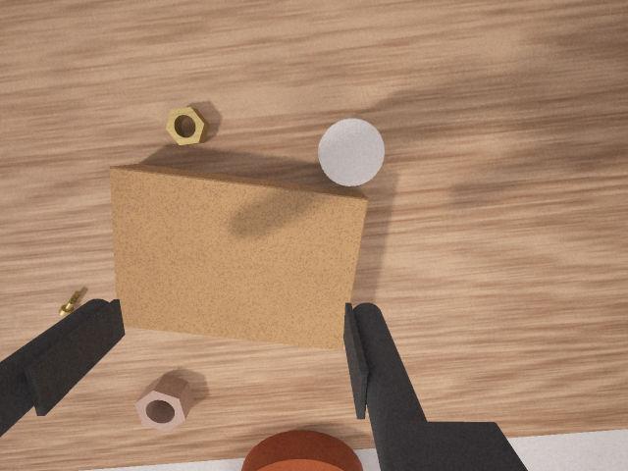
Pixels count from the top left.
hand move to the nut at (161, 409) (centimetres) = left 8.2 / down 12.3 / forward 7.9
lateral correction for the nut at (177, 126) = left
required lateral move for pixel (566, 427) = right
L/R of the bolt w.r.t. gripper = left
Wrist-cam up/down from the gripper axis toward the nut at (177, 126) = up
